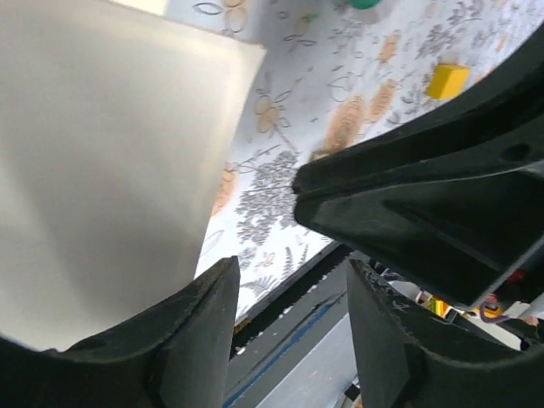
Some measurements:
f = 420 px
Q: Relative to the camera, is pixel (471, 341) nearer than pixel (428, 184)?
Options: No | Yes
A: Yes
Q: Range to pixel (324, 8)?
Options: 9.8 centimeters | 18.3 centimeters
A: 18.3 centimeters
Q: Guess how far pixel (170, 64) is from the lens.
Options: 4.0 centimeters | 13.8 centimeters | 25.5 centimeters | 7.4 centimeters
A: 13.8 centimeters
Q: i need the depth for pixel (280, 322)
Options: 70.6 centimeters | 33.6 centimeters | 16.0 centimeters | 148.3 centimeters
A: 33.6 centimeters
Q: What's the camera depth reading for pixel (464, 33)?
Options: 259.7 centimeters | 32.9 centimeters | 130.5 centimeters | 65.6 centimeters
A: 32.9 centimeters
